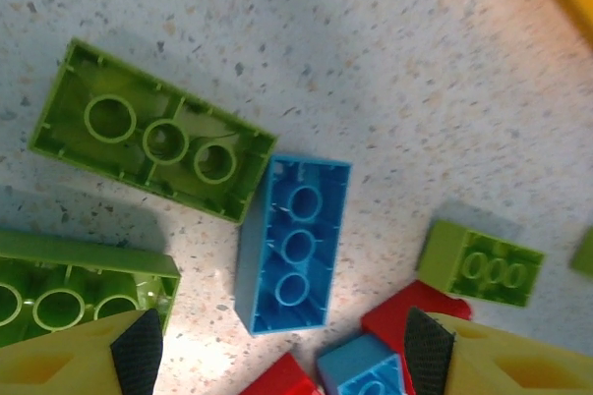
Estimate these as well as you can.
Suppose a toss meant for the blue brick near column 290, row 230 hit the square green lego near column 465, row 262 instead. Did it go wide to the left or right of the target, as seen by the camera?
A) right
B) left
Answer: A)
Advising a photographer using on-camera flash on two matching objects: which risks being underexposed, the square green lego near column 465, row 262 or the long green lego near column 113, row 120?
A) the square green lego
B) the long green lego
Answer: A)
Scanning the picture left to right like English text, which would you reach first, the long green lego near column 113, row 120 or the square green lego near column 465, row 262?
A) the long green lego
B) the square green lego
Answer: A)
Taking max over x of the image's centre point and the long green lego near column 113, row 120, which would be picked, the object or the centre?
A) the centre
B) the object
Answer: A)
